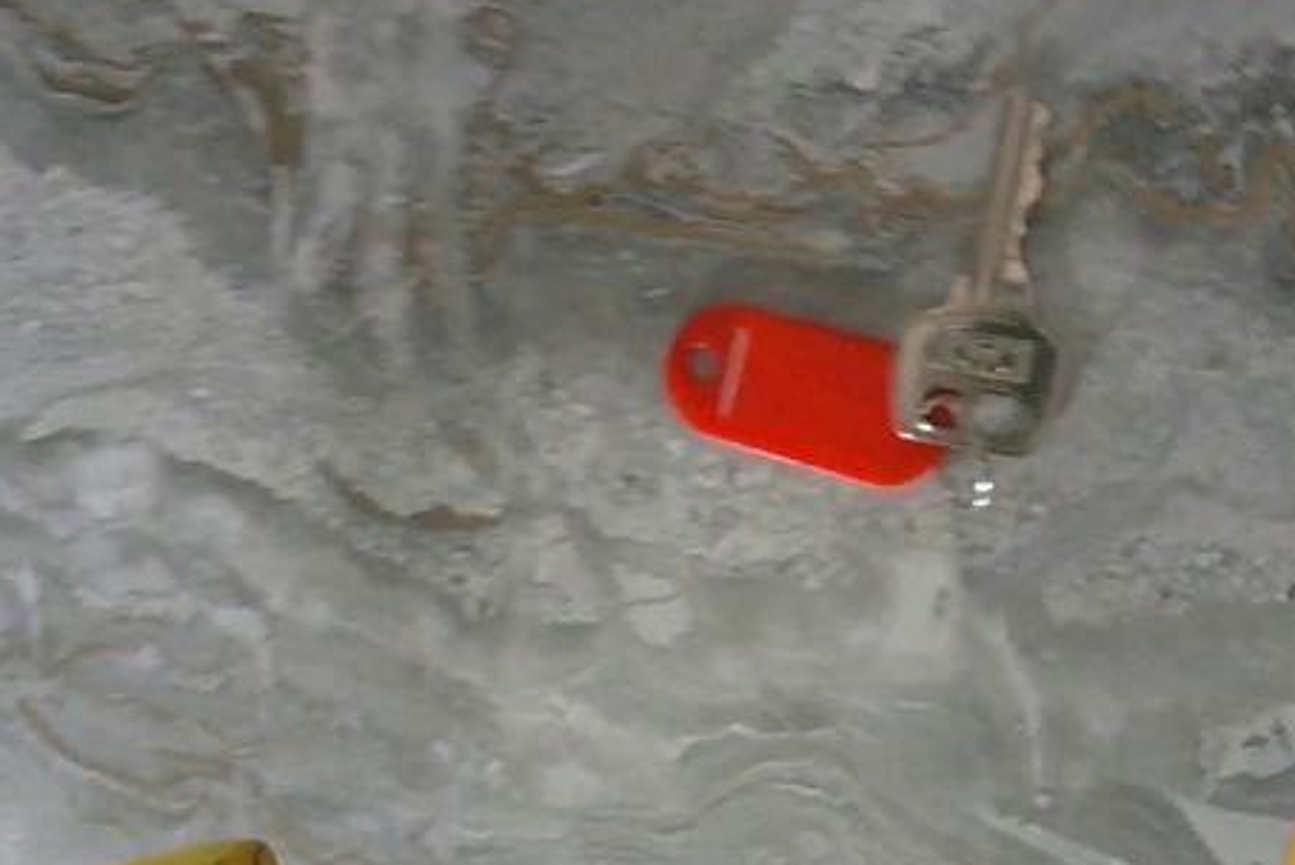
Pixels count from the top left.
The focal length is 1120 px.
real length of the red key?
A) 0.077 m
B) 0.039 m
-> B
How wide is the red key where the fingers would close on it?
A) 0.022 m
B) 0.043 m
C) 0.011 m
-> A
